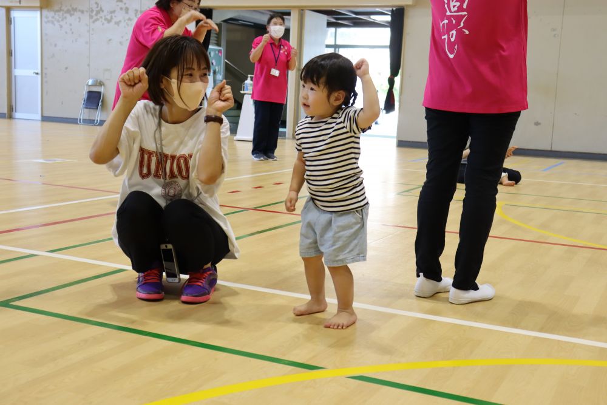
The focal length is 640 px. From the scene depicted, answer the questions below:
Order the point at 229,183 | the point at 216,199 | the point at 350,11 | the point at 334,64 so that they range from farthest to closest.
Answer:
the point at 350,11, the point at 229,183, the point at 216,199, the point at 334,64

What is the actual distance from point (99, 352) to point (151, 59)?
91 cm

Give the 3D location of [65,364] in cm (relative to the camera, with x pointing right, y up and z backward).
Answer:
(-54, -37, -144)

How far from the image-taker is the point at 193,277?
2010mm

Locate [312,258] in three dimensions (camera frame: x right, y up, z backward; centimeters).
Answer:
(3, -16, -186)

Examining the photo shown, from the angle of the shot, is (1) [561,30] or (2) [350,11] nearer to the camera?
(1) [561,30]

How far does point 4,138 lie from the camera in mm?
7855

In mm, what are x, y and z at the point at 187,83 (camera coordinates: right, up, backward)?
(-352, 362, -1940)

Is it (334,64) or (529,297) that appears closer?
(334,64)

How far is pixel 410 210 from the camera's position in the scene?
390 cm

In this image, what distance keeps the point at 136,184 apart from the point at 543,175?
540 cm

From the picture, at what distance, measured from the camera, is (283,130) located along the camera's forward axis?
39.7 feet

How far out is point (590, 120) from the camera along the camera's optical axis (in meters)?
8.99

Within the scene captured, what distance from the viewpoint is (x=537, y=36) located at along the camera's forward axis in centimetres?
910

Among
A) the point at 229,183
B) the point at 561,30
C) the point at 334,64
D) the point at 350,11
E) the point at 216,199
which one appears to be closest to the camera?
the point at 334,64

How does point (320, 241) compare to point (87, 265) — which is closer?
point (320, 241)

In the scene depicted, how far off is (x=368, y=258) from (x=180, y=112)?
1010 mm

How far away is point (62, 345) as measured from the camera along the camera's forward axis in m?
1.55

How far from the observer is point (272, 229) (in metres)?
3.14

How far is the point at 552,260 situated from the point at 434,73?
110cm

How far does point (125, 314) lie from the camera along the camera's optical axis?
1.82 m

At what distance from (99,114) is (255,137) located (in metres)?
6.61

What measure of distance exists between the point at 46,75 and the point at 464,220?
1224cm
